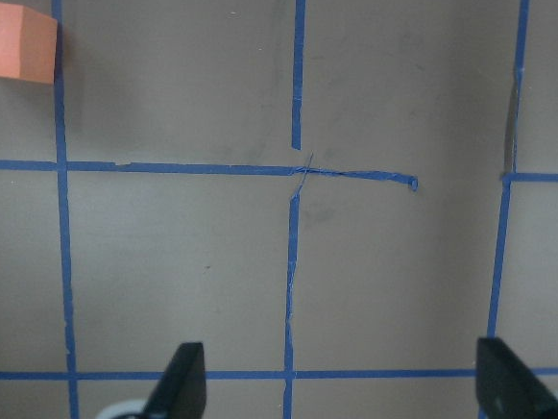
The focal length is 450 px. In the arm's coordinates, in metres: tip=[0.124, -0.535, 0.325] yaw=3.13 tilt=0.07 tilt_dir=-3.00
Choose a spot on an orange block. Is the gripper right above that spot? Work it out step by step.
Orange block: at (26, 34)
Spot straight below the gripper: (296, 214)
Error right in the picture: about -0.240 m
Error up in the picture: about 0.178 m
Picture right, in the arm's axes = (cos(yaw), sin(yaw)) = (cos(3.13), sin(3.13)) = (-1.000, 0.012)
Picture up, in the arm's axes = (-sin(yaw), cos(yaw)) = (-0.012, -1.000)
Move = error right * picture right + error up * picture up = -0.240 * (-1.000, 0.012) + 0.178 * (-0.012, -1.000) = (0.238, -0.181) m
Target = tip + move = (0.124, -0.535) + (0.238, -0.181) = (0.362, -0.716) m
Length of the move = sqrt(0.238^2 + (-0.181)^2) = 0.299 m
Lined up (within 0.02 m)? 0.299 >= 0.02, so no
